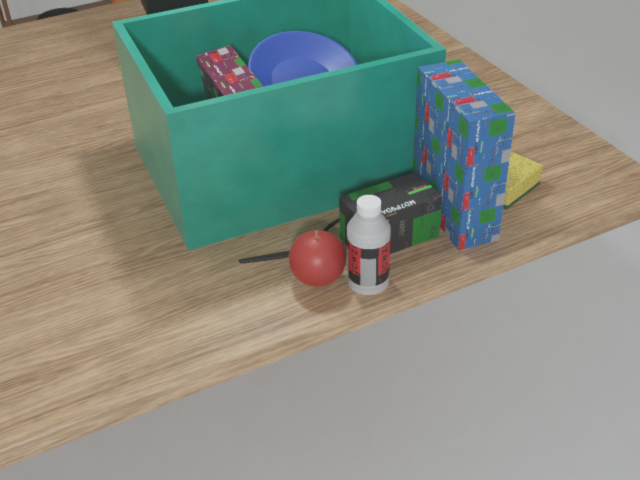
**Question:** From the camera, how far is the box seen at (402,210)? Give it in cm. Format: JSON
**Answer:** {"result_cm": 116}

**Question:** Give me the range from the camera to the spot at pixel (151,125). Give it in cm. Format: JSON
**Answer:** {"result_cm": 121}

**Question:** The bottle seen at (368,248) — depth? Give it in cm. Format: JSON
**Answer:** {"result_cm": 108}

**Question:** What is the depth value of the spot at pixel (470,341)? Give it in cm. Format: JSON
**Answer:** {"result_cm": 194}

